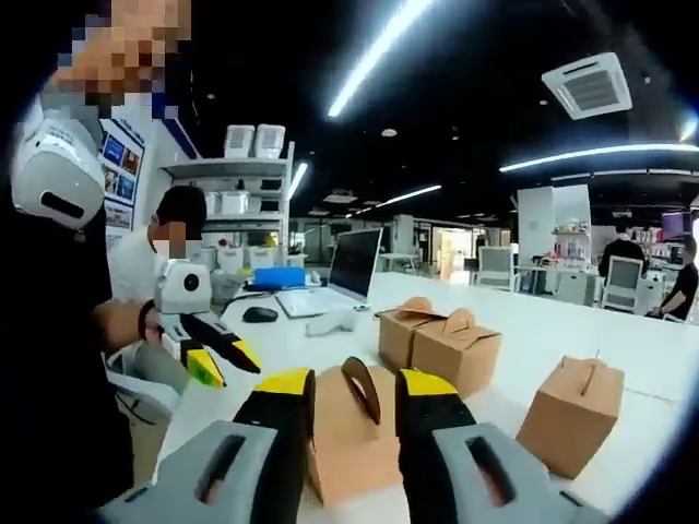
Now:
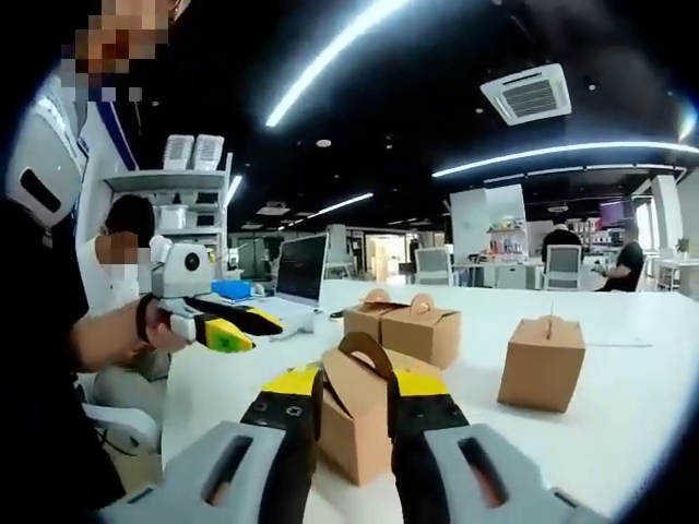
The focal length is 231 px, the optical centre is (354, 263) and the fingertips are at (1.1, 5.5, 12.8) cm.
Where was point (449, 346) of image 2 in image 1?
[479, 373]
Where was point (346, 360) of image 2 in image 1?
[341, 383]
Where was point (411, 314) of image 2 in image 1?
[444, 333]
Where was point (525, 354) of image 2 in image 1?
[553, 408]
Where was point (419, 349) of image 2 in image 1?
[445, 373]
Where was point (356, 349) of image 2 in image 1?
[352, 375]
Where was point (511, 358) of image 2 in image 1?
[537, 409]
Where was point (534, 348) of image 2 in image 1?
[563, 404]
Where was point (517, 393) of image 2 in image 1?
[531, 447]
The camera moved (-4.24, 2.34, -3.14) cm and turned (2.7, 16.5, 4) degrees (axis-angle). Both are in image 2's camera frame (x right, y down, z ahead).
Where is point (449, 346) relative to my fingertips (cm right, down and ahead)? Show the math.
Match in image 1: (479, 373)
Lens distortion: too large to triangulate
Estimated depth ≈ 31.7 cm
Right of the camera ≈ 14.6 cm
Down from the camera ≈ 12.8 cm
Offset = (right, down, depth) - fingertips = (14.6, 12.8, 31.7) - (1.1, 5.5, 12.8) = (13.5, 7.3, 18.9) cm
If I closed now, would that point be between the fingertips? no
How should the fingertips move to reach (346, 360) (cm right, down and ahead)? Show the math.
Match in image 1: (341, 383)
Lens distortion: small
Without the rotation = (341, 383) rotated by (-2.7, -16.5, -4) degrees = (280, 408)
Shift in x = 280 - 346 = -66 px
Pixels from centre = 280 - 354 = -74 px
Depth = (focal length · move right - pixels from centre · move ahead) / shift = (231 · (-4.24) - (-74) · (-3.14)) / (-66) = (-979.44 - 232.36) / (-66) = -1211.8 / (-66) = 18.4 cm
Right of the camera ≈ -0.7 cm
Down from the camera ≈ 8.2 cm
Offset = (right, down, depth) - fingertips = (-0.7, 8.2, 18.4) - (1.1, 5.5, 12.8) = (-1.8, 2.7, 5.6) cm
If I closed now, would that point be between the fingertips? no
